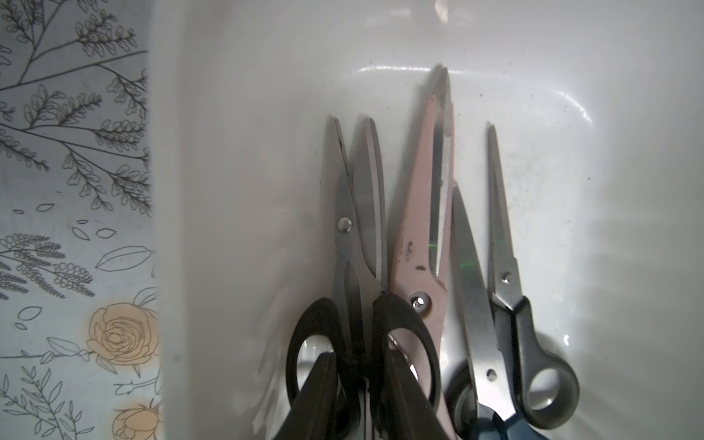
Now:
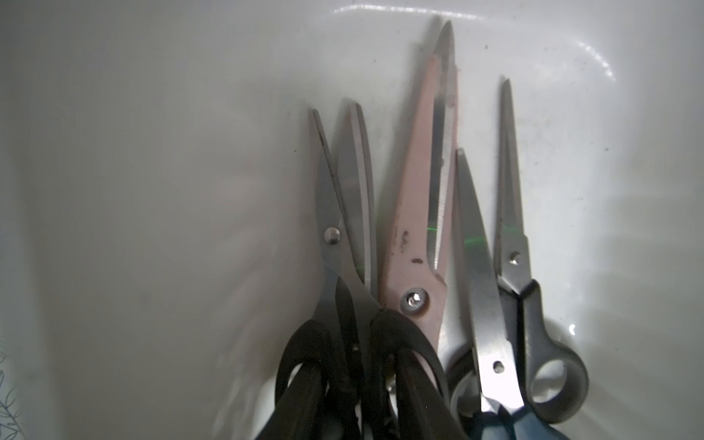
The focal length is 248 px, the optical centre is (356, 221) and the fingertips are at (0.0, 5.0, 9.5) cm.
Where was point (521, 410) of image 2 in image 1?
[513, 417]
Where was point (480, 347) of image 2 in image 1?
[475, 358]
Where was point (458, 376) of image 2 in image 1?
[458, 387]
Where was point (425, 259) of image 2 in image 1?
[428, 267]
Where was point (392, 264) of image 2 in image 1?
[398, 271]
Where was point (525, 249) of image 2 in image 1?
[516, 270]
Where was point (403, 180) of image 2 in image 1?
[408, 199]
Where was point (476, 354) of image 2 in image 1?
[472, 366]
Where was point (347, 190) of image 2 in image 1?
[362, 205]
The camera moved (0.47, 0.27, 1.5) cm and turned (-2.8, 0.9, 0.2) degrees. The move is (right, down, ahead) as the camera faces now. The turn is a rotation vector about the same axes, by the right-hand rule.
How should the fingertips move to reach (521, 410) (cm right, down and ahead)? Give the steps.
In image 1: (513, 417)
Lens distortion: small, but non-square pixels can throw off triangulation
Depth by eye ~ 10.2 cm
Right of the camera ~ 6.8 cm
Down from the camera ~ 7.3 cm
From the fingertips = (right, down, depth) - fingertips = (6.8, 7.3, 10.2) - (0.0, 5.0, 9.5) = (6.8, 2.3, 0.7) cm
Between the fingers? no
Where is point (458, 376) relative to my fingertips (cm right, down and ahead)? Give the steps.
In image 1: (458, 387)
Lens distortion: small, but non-square pixels can throw off triangulation
Depth by eye ~ 10.7 cm
Right of the camera ~ 4.4 cm
Down from the camera ~ 6.3 cm
From the fingertips = (right, down, depth) - fingertips = (4.4, 6.3, 10.7) - (0.0, 5.0, 9.5) = (4.4, 1.3, 1.2) cm
Between the fingers? maybe
